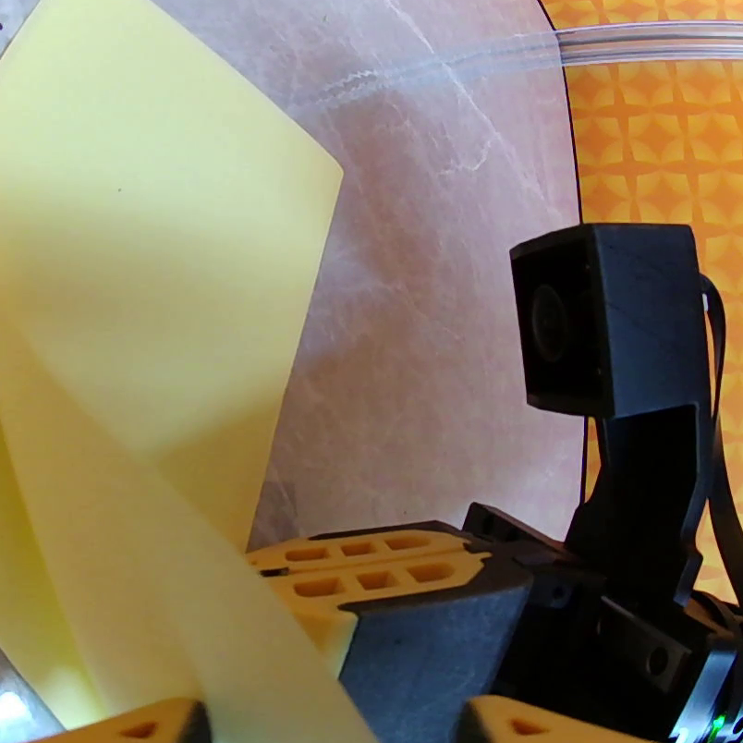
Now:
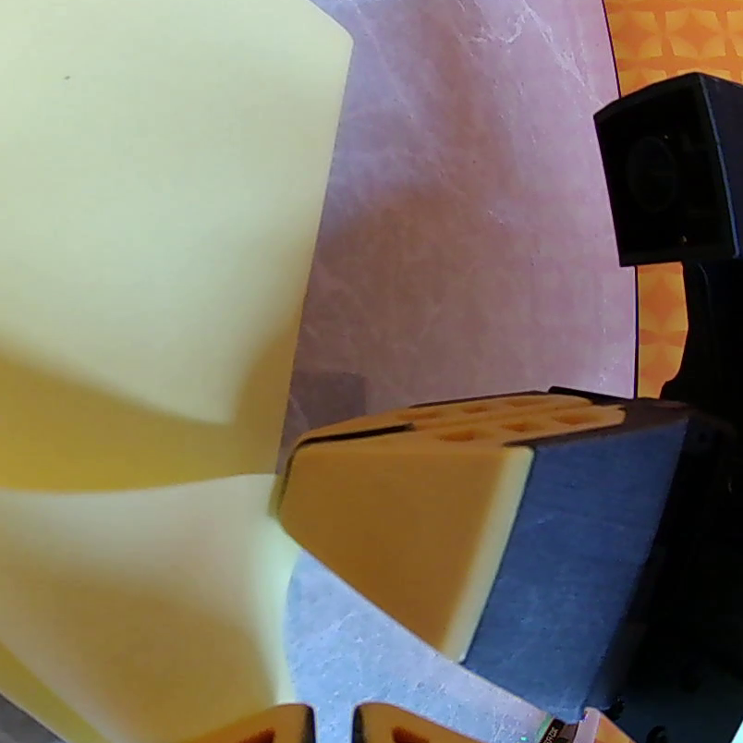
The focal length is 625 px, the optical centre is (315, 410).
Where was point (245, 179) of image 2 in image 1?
[256, 314]
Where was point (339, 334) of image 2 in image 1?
[320, 438]
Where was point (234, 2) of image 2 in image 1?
[253, 161]
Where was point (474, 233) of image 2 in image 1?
[433, 349]
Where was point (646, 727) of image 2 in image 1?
moved
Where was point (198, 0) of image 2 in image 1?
[226, 161]
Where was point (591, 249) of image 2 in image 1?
hidden
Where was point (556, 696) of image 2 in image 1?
moved
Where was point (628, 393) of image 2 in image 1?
[577, 486]
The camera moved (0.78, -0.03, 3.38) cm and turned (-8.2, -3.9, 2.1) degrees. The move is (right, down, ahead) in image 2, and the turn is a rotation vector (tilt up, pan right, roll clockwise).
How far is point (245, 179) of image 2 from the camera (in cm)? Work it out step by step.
Match in image 1: (256, 314)
Lens distortion: too large to triangulate
Estimated depth ≈ 11.2 cm
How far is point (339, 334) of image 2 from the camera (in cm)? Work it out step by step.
Match in image 1: (320, 438)
Lens distortion: small
With the camera's turn undone = (320, 438) rotated by (8.2, 3.9, -2.1) degrees = (362, 347)
Disparity in x = 362 − 339 = 23 px
Pixels from centre = 362 − 315 = 47 px
Depth = (focal length × move right − pixels from centre × move ahead) ÷ disparity = (625 × 0.78 − 47 × 3.38) ÷ 23 = (487.5 − 158.86) ÷ 23 = 328.64 ÷ 23 = 14.3 cm
